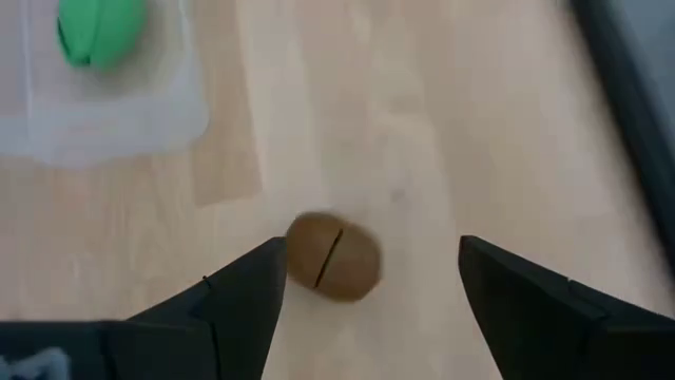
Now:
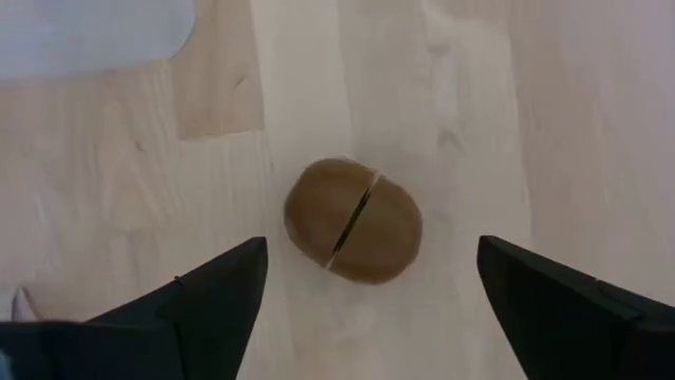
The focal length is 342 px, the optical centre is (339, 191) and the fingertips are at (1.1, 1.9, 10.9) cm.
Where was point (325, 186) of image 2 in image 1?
[309, 228]
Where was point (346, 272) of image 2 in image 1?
[328, 293]
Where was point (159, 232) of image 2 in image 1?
[174, 278]
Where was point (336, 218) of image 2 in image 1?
[319, 252]
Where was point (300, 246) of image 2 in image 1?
[293, 274]
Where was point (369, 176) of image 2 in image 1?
[340, 222]
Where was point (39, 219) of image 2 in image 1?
[74, 273]
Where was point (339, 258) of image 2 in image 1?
[323, 282]
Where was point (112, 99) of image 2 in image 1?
[143, 178]
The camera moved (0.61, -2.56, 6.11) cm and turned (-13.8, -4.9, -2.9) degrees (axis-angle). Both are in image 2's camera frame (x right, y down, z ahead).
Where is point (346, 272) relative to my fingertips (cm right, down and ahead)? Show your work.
Match in image 1: (328, 293)
Lens distortion: small
Without the rotation = (328, 293) rotated by (13.8, 4.9, 2.9) degrees = (354, 208)
Parallax in y = 208 - 272 = -64 px
Pixels from centre = 208 - 191 = 17 px
Depth = (focal length * move down - pixels from centre * move ahead) / parallax = (342 * (-2.56) - 17 * 6.11) / (-64) = (-875.52 - 103.87) / (-64) = -979.39 / (-64) = 15.3 cm
Right of the camera = (x - centre x) * depth / focal length = (346 - 339) * 15.3 / 342 = 0.3 cm
Down from the camera = (y - centre y) * depth / focal length = (272 - 191) * 15.3 / 342 = 3.6 cm
Offset = (right, down, depth) - fingertips = (0.3, 3.6, 15.3) - (1.1, 1.9, 10.9) = (-0.8, 1.7, 4.4) cm
Would closing now pinch that exact spot? no
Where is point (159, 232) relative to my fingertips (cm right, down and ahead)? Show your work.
Match in image 1: (174, 278)
Lens distortion: small
Without the rotation = (174, 278) rotated by (13.8, 4.9, 2.9) degrees = (211, 185)
Parallax in x = 211 - 159 = 52 px
Pixels from centre = 211 - 339 = -128 px
Depth = (focal length * move right - pixels from centre * move ahead) / parallax = (342 * 0.61 - (-128) * 6.11) / 52 = (208.62 - (-782.08)) / 52 = 990.7 / 52 = 19.1 cm
Right of the camera = (x - centre x) * depth / focal length = (159 - 339) * 19.1 / 342 = -10.1 cm
Down from the camera = (y - centre y) * depth / focal length = (232 - 191) * 19.1 / 342 = 2.3 cm
Offset = (right, down, depth) - fingertips = (-10.1, 2.3, 19.1) - (1.1, 1.9, 10.9) = (-11.2, 0.4, 8.2) cm
Would closing now pinch that exact spot? no
